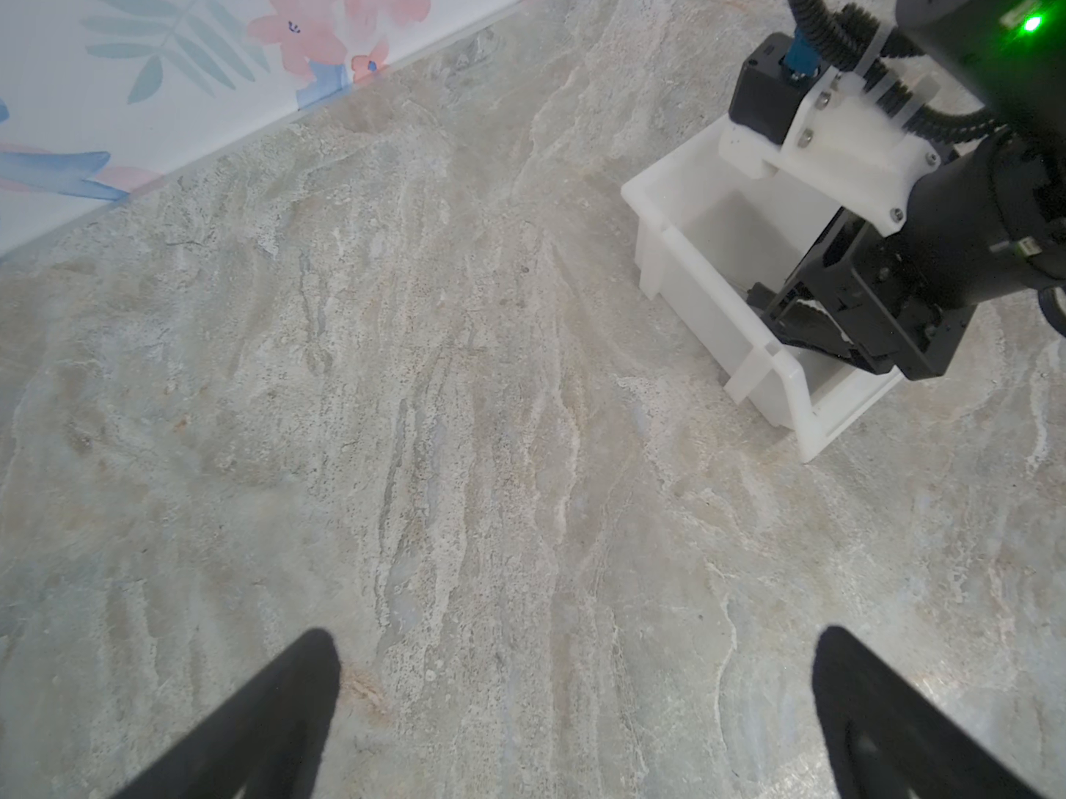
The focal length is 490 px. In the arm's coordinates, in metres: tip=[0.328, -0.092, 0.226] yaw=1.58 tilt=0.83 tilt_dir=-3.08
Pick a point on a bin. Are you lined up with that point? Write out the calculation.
Bin: pixel (684, 277)
Going straight down, the gripper lands at: (601, 586)
Gap right in the image ≈ 0.052 m
Gap up in the image ≈ 0.159 m
Image right, in the arm's axes = (cos(yaw), sin(yaw)) = (cos(1.58), sin(1.58)) = (-0.009, 1.000)
Image up, in the arm's axes = (-sin(yaw), cos(yaw)) = (-1.000, -0.009)
Move = gap right * image right + gap up * image up = 0.052 * (-0.009, 1.000) + 0.159 * (-1.000, -0.009) = (-0.159, 0.051) m
Target = tip + move = (0.328, -0.092) + (-0.159, 0.051) = (0.169, -0.041) m
Distance to move = sqrt((-0.159)^2 + 0.051^2) = 0.167 m
Lined up (within 0.02 m)? 0.167 >= 0.02, so no
